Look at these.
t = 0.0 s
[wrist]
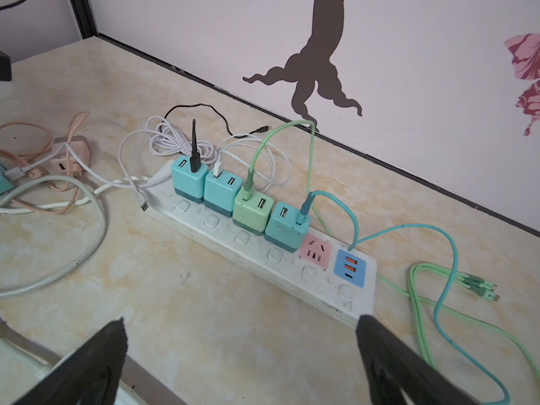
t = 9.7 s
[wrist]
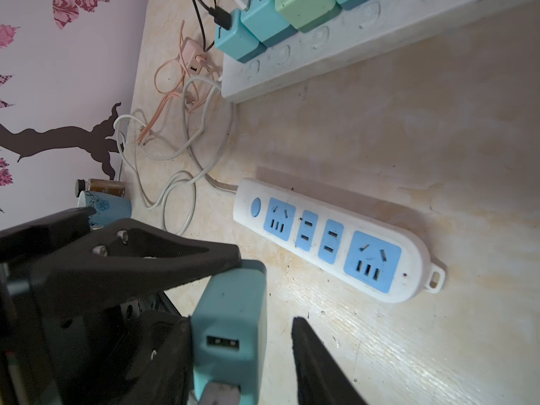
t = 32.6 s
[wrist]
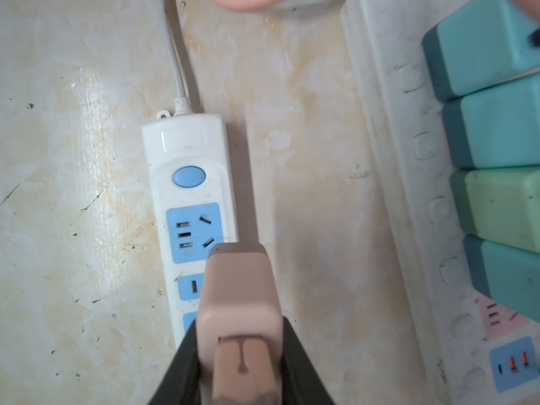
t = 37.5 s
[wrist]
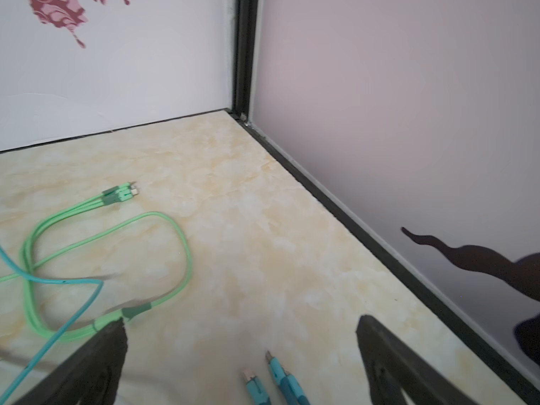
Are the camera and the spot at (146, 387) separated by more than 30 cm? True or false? False.
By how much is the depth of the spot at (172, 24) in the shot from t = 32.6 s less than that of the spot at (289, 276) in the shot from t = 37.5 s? 8.0 cm.
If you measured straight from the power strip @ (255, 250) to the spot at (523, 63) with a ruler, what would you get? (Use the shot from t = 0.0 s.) 43.9 cm.
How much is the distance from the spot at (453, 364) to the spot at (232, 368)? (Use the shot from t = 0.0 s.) 24.1 cm.
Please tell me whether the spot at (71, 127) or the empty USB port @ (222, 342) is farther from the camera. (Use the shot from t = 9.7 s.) The spot at (71, 127).
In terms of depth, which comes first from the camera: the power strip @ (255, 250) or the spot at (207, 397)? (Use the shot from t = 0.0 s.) The spot at (207, 397).
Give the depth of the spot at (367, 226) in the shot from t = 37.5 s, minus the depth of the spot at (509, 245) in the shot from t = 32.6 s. 19.7 cm.
